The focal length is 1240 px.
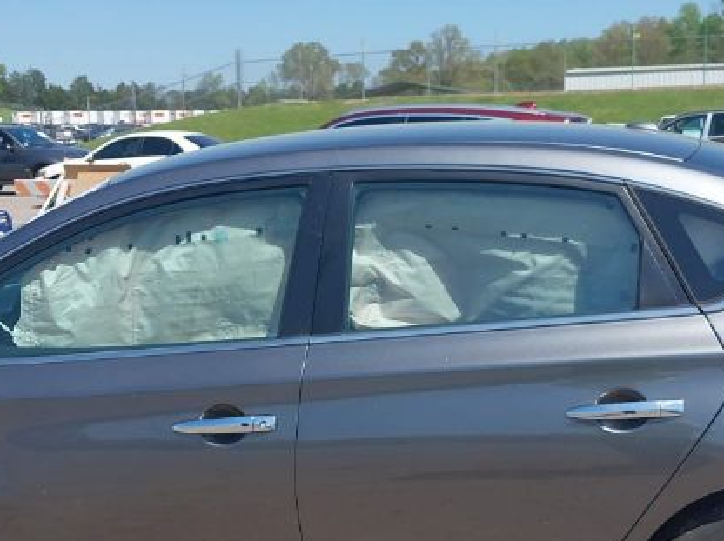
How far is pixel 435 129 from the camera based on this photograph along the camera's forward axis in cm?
403

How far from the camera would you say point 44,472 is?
12.2 feet

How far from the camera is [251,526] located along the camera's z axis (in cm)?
358

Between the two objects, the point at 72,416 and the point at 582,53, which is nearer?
the point at 72,416

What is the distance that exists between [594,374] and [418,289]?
0.59 metres

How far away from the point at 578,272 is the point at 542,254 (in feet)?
0.40

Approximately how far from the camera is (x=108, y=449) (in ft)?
12.0

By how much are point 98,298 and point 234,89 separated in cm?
5357

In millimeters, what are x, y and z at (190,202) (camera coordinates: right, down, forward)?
(-528, -208, 3878)

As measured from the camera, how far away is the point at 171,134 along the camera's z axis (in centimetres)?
2469

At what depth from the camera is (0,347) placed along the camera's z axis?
390 cm

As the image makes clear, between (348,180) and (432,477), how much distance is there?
934 millimetres

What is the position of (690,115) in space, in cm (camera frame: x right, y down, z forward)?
(758, -357, 2868)

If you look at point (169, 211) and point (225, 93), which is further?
point (225, 93)

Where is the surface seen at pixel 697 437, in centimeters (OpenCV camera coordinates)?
(90, 45, 328)

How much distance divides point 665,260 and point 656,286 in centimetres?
8

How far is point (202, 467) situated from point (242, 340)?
39 cm

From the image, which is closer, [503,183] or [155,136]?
[503,183]

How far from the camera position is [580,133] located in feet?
12.7

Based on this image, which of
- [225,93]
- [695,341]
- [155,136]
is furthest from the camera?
[225,93]

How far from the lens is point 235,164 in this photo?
3.88 meters

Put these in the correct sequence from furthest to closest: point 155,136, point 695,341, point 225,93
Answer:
point 225,93, point 155,136, point 695,341

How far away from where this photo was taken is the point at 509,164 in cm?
367
